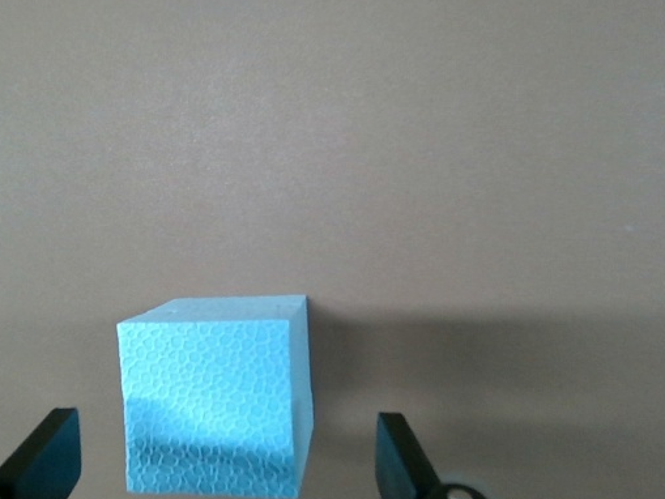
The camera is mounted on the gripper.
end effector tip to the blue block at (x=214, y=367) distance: 1.8 centimetres
